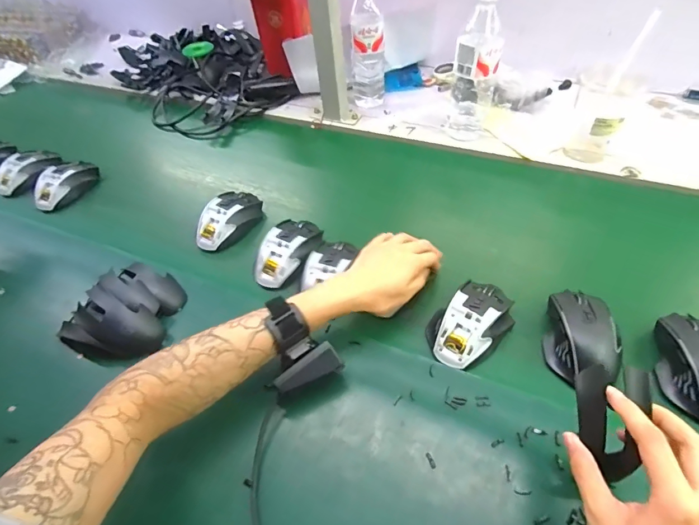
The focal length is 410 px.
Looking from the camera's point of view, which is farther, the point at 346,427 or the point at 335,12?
the point at 335,12

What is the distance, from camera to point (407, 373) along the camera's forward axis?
442 millimetres

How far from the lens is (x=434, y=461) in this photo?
380 millimetres

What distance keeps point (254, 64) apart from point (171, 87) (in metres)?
0.195

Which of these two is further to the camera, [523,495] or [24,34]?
[24,34]

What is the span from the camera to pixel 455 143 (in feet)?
2.315

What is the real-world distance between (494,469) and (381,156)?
65.5 cm

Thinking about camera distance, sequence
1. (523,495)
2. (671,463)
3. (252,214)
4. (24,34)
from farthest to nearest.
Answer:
1. (24,34)
2. (252,214)
3. (523,495)
4. (671,463)

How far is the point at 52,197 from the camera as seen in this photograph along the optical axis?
670 mm

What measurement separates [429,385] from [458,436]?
5.7 centimetres

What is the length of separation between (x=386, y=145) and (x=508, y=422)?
2.030ft

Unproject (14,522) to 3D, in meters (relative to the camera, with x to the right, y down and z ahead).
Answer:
(-0.175, 0.136, 0.213)

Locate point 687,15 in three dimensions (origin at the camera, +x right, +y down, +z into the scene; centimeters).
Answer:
(57.7, -42.0, 69.6)

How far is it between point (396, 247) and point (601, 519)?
29.8 centimetres

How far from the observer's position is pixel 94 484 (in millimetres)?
264

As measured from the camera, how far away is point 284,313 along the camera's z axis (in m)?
0.401

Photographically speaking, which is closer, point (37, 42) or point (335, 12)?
point (335, 12)

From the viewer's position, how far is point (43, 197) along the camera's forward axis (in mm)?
673

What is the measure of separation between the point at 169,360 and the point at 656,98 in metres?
0.905

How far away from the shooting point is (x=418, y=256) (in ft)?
1.533

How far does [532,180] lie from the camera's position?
0.845 m

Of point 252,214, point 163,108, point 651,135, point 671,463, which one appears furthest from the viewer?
point 163,108

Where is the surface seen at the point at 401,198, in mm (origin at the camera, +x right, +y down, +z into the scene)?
(118, -144, 924)
